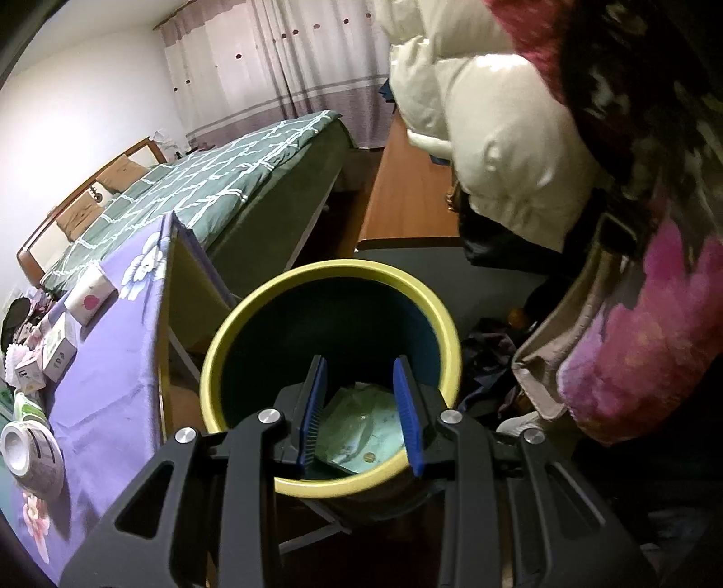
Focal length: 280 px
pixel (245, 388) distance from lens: 266mm
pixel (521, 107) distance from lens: 104mm
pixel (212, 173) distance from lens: 1241mm
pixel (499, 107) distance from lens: 115mm
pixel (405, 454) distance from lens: 155mm
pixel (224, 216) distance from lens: 784mm
